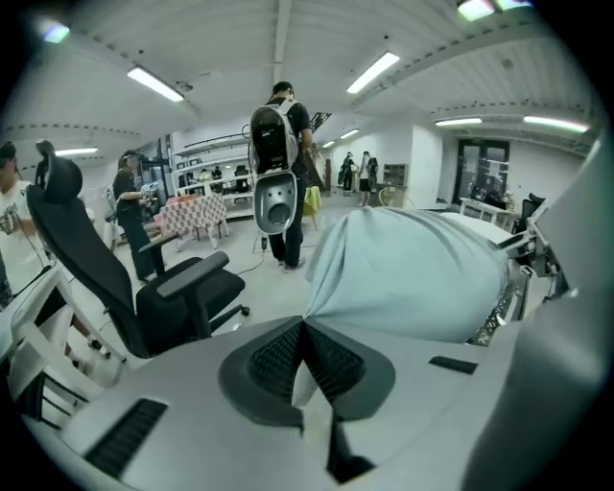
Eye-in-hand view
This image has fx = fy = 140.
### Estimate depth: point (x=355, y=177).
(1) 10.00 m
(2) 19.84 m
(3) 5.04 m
3

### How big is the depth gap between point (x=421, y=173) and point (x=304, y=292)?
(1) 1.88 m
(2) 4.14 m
1

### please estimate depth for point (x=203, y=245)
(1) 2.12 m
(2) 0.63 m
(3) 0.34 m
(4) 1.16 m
1

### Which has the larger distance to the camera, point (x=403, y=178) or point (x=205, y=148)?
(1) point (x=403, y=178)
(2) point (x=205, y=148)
1

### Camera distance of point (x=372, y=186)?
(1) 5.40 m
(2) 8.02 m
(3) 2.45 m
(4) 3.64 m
4

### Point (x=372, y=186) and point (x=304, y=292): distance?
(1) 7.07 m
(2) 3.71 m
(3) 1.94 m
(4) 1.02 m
2

